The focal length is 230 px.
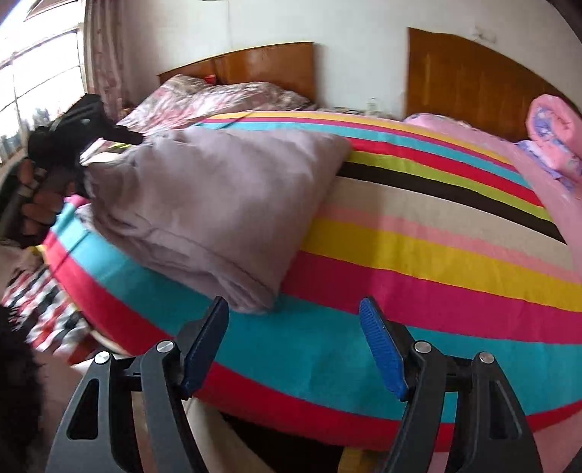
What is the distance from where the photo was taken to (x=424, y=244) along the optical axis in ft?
0.636

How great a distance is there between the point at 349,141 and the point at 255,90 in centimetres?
131.6

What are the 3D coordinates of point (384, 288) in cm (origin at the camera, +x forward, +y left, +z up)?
(16.5, -7.1, -3.9)

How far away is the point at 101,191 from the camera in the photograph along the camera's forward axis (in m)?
0.151

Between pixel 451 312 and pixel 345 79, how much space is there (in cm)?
166.9

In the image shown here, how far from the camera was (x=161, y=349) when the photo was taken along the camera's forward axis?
0.218 feet

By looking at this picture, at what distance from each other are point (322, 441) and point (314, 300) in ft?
0.322

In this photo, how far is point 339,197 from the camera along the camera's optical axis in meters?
0.254

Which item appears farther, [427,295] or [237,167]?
[237,167]

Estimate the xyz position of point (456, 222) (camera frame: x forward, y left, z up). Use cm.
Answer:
(21.4, -18.5, 1.7)

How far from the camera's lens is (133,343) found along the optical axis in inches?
5.44

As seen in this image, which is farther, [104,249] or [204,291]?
[104,249]

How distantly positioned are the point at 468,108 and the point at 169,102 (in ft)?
6.805

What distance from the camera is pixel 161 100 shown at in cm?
141.0

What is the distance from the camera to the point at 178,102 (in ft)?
4.590

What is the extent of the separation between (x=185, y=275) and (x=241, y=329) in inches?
2.58

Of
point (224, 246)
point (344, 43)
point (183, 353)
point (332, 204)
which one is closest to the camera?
point (183, 353)

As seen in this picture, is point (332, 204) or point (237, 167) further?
point (332, 204)

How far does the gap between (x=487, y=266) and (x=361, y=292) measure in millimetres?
138

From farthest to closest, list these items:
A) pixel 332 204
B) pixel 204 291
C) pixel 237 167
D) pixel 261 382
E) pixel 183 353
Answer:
pixel 332 204 > pixel 237 167 > pixel 204 291 > pixel 261 382 > pixel 183 353

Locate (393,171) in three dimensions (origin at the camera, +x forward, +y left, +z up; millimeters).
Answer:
(296, -142, 91)

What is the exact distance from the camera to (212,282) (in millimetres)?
166

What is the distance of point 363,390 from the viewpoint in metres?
0.113
